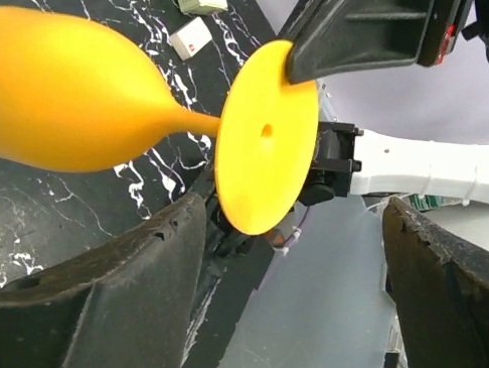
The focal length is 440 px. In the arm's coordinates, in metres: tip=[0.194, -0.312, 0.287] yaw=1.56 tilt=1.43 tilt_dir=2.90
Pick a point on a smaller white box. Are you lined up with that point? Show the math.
Smaller white box: at (192, 36)
Where the gripper would land if lowered straight down: (250, 209)
Gap right in the image ≈ 0.162 m, after correcting for the viewing angle (in raw pixels, the point is left of the landing spot)
Gap up in the image ≈ 0.288 m
Image right, in the arm's axes = (cos(yaw), sin(yaw)) = (cos(1.56), sin(1.56)) = (0.011, 1.000)
Image up, in the arm's axes = (-sin(yaw), cos(yaw)) = (-1.000, 0.011)
Move = gap right · image right + gap up · image up = 0.162 · (0.011, 1.000) + 0.288 · (-1.000, 0.011) = (-0.286, 0.165) m
Goal = tip + move = (0.194, -0.312) + (-0.286, 0.165) = (-0.092, -0.147) m
Distance to move = √((-0.286)² + 0.165²) = 0.330 m
Lined up (within 0.02 m)? 0.330 ≥ 0.02, so no
